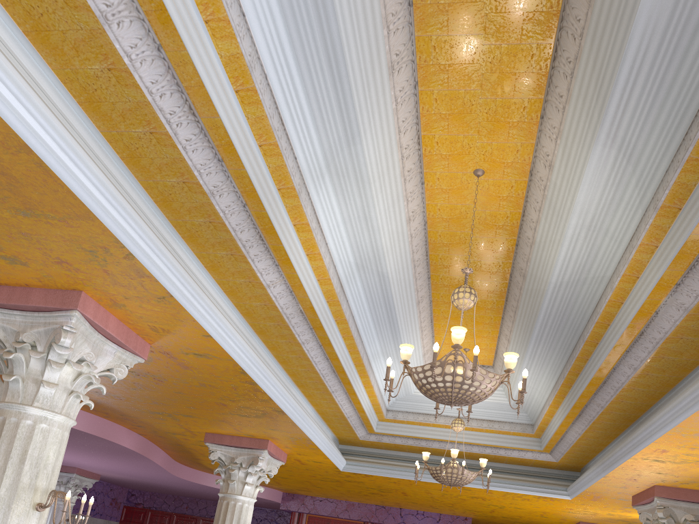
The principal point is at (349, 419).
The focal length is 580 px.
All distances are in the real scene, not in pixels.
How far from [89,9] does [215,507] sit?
16.6 metres

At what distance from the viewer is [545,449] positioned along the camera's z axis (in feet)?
31.4

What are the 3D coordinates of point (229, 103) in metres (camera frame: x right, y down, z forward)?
(-0.69, -1.83, 3.38)

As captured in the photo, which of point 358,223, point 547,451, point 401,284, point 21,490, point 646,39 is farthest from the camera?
point 547,451

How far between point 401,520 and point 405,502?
1.35 metres

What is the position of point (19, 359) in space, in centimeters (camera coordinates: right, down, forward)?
(-254, -46, 451)

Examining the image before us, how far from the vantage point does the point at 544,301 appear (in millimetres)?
5949

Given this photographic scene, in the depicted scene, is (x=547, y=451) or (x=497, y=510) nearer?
(x=547, y=451)

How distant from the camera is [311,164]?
14.0 ft

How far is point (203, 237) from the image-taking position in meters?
4.45

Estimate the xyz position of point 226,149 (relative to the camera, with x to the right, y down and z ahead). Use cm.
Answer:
(-75, -165, 358)

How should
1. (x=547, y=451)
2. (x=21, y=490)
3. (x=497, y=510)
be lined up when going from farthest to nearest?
1. (x=497, y=510)
2. (x=547, y=451)
3. (x=21, y=490)

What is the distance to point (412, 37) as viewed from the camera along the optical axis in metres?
3.81

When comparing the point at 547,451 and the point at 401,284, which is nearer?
the point at 401,284

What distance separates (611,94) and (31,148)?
3186 mm

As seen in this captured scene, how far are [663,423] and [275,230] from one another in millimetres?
3953

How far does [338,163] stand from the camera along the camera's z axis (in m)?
4.37

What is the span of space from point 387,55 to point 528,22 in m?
0.88

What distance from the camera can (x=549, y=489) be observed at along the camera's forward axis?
989cm

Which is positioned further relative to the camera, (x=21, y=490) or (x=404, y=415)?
(x=404, y=415)

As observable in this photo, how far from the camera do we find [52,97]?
10.3 ft

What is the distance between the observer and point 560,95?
12.8 feet

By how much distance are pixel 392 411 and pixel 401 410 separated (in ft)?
0.54
